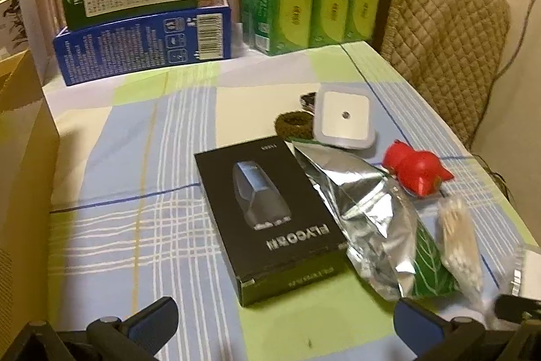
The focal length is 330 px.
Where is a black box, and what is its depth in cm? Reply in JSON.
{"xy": [281, 240], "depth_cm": 21.4}
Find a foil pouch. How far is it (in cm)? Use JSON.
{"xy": [391, 250], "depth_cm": 22.4}
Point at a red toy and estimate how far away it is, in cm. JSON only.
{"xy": [421, 173], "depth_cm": 28.3}
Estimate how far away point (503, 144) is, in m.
0.79
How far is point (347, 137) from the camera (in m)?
0.33
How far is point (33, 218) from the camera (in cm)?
22.1
